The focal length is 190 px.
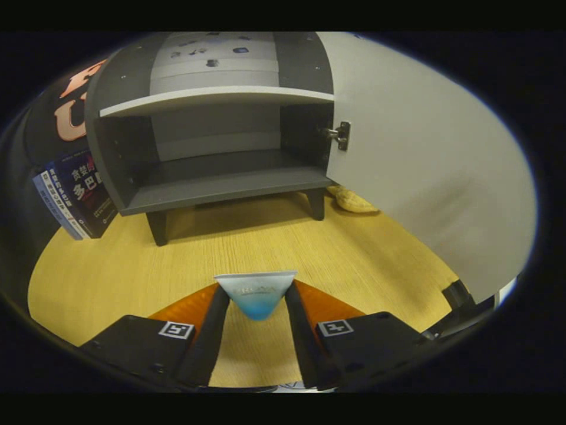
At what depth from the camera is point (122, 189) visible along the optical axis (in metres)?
0.217

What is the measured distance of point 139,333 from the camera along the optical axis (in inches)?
2.02

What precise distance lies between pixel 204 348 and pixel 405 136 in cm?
29.7

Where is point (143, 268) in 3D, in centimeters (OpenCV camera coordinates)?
(-23.8, 11.1, 25.7)

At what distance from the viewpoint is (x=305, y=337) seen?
0.252 feet

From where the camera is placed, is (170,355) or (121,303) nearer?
(170,355)

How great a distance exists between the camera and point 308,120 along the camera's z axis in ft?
1.380

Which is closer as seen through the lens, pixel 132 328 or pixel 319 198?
pixel 132 328

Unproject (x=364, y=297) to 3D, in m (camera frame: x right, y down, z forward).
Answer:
(0.131, 0.146, 0.254)

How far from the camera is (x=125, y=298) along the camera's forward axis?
197mm

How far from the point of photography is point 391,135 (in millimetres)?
214

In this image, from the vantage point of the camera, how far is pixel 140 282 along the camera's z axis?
23.1 cm

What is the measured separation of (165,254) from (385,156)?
15.88 inches

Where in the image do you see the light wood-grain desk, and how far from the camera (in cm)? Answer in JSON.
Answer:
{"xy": [122, 277], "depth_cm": 22.8}

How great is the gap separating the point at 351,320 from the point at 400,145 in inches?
9.41

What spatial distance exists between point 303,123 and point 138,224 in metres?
0.495

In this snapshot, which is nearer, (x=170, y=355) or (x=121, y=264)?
(x=170, y=355)

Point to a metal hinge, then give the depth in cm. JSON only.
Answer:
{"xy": [340, 136], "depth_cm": 30.7}

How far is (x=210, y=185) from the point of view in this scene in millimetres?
315

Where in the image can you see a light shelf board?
[216, 99]
